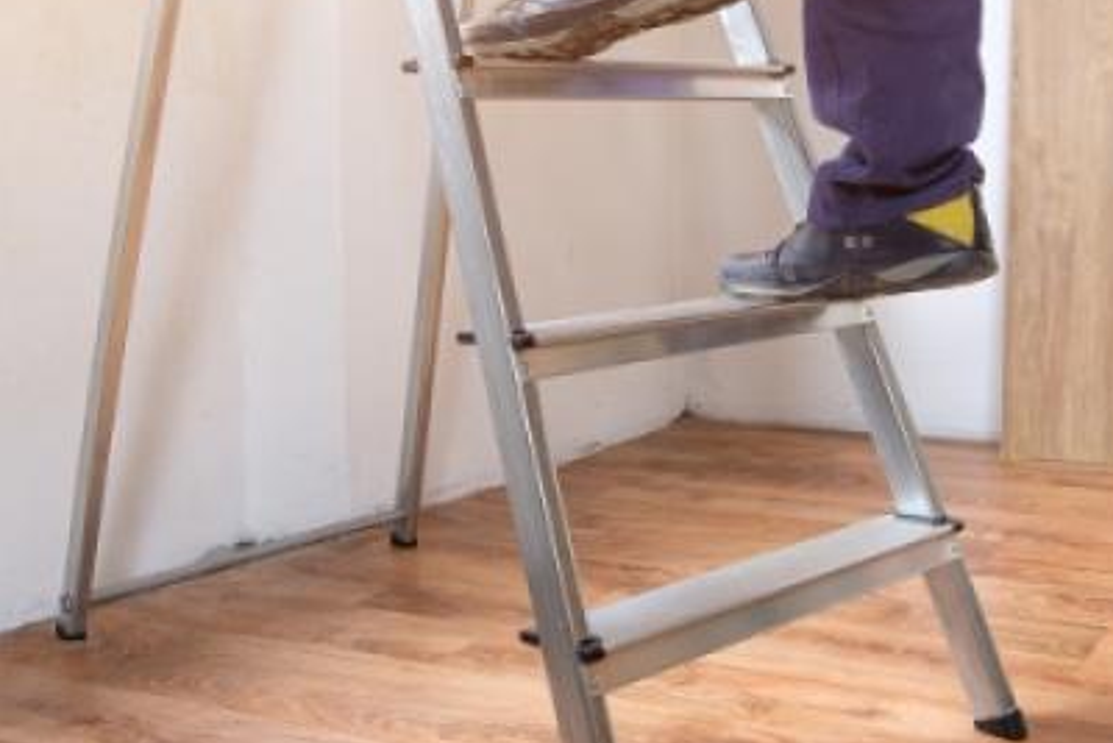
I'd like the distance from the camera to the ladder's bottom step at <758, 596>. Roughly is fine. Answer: 2.1 m
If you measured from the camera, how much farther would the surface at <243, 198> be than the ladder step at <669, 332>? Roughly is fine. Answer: 0.9 m
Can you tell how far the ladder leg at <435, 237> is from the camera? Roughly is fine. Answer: 3.0 m
